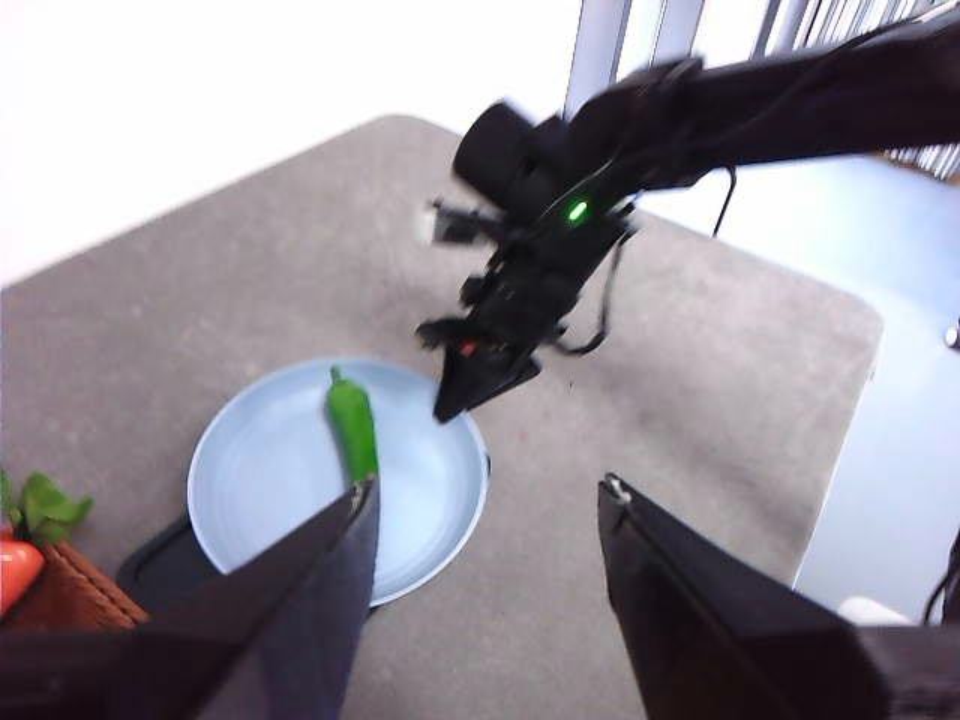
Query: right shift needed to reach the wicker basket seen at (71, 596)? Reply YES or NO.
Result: NO
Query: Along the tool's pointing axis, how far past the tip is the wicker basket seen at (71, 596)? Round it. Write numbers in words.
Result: twenty-four centimetres
